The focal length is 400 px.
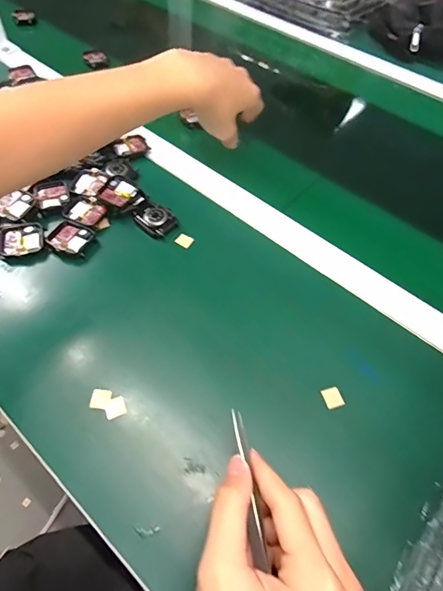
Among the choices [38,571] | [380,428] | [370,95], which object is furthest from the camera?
[370,95]

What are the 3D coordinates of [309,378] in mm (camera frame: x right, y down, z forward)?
(88, 82, 408)

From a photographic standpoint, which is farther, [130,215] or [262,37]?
[262,37]

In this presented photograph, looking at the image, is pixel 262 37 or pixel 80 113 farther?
pixel 262 37

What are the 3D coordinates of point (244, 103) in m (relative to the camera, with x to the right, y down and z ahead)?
(0.025, -0.213, 0.431)

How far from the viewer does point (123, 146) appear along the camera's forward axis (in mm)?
506

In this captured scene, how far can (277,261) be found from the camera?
433 millimetres

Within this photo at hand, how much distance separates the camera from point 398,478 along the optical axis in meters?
0.331

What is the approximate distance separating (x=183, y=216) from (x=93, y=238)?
10.0cm

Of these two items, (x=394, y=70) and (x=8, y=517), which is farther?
(x=8, y=517)

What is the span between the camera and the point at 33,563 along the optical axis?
1.375 feet

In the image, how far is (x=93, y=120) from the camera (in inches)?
12.55

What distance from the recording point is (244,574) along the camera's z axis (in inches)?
8.86

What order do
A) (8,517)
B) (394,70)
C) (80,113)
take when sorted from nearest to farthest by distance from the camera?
(80,113)
(394,70)
(8,517)

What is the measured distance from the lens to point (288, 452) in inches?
15.16

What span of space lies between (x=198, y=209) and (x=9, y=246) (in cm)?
20.2

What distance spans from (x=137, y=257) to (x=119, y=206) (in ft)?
0.209

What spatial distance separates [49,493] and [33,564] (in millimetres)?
608

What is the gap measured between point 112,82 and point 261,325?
272mm

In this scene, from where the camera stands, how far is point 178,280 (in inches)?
17.29

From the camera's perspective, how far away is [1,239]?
1.359 ft

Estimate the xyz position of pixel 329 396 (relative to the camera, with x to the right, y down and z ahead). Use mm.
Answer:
(93, 86, 349)

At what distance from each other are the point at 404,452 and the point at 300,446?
9.0 cm
